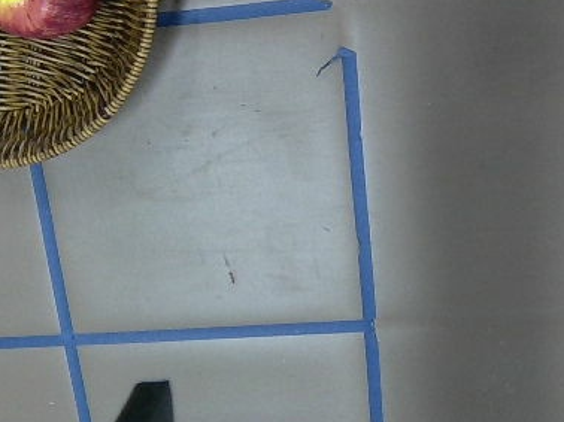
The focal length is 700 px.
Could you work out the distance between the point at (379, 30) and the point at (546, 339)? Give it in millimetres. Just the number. 259
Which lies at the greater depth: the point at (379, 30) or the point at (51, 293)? point at (51, 293)
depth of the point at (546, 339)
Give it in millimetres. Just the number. 513
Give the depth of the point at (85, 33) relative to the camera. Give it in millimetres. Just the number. 482
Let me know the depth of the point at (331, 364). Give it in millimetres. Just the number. 545
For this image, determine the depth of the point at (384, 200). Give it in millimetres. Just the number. 497
